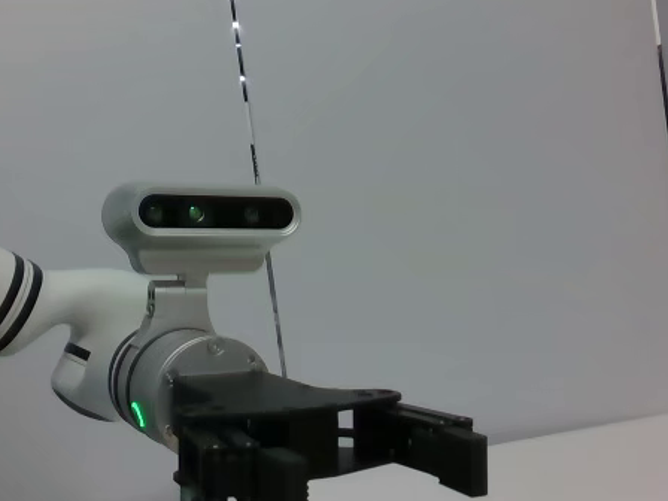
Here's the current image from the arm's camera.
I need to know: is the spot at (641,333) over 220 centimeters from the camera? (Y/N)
N.
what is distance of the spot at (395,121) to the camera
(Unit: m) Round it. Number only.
0.86
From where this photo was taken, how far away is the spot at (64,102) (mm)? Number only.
811
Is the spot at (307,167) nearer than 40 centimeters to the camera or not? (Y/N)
N.
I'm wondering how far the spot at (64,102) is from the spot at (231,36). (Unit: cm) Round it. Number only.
17
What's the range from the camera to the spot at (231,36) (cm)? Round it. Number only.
83
